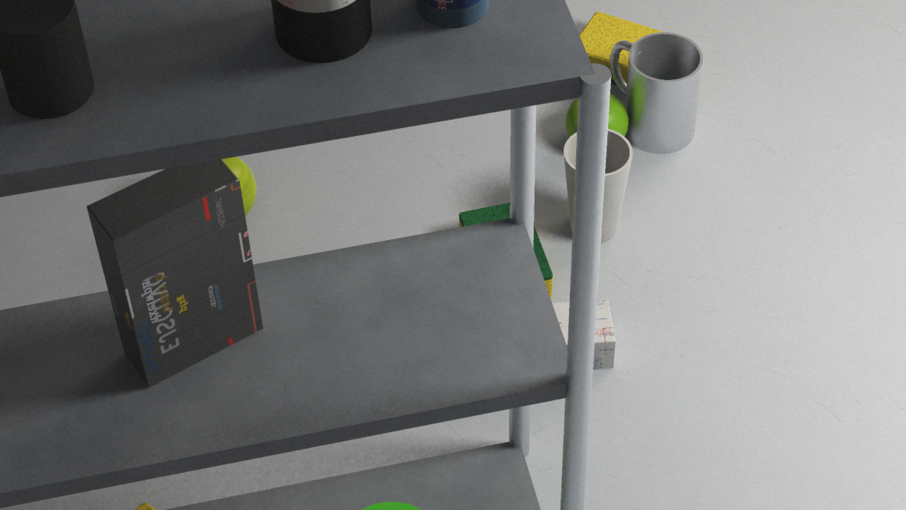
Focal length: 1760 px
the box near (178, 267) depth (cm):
122
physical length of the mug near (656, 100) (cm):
13
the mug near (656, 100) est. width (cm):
8
